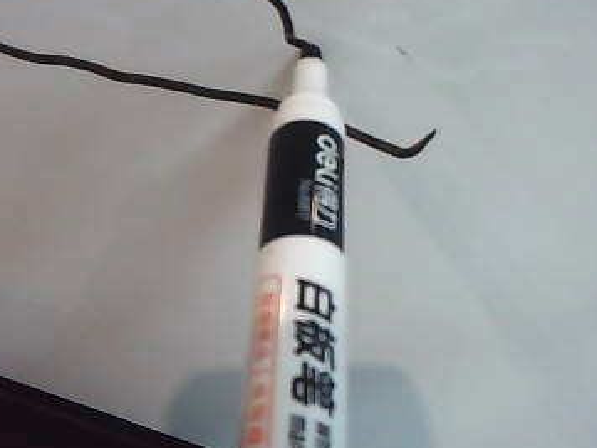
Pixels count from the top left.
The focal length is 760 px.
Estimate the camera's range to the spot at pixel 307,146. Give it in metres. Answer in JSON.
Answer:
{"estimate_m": 0.134}
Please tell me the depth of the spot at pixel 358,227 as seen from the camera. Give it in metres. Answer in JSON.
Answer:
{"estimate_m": 0.194}
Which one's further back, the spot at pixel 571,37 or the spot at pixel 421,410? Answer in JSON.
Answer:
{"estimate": "spot at pixel 421,410"}
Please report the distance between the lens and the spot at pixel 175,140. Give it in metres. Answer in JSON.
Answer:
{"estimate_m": 0.198}
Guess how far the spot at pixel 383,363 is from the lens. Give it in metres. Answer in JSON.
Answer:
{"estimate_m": 0.222}
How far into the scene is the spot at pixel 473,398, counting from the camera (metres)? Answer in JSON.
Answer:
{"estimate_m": 0.218}
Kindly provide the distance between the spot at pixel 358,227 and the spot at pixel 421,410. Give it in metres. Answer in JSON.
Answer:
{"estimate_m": 0.069}
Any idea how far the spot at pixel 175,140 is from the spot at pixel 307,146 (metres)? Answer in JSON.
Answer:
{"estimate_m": 0.072}
